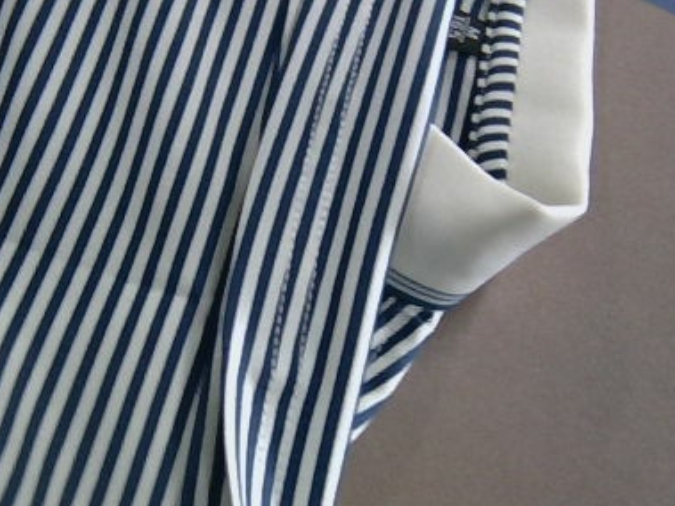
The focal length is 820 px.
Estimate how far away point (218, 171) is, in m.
0.210
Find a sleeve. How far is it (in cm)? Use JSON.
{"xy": [501, 180], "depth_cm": 21.7}
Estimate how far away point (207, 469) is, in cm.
18.4
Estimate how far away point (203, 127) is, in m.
0.213
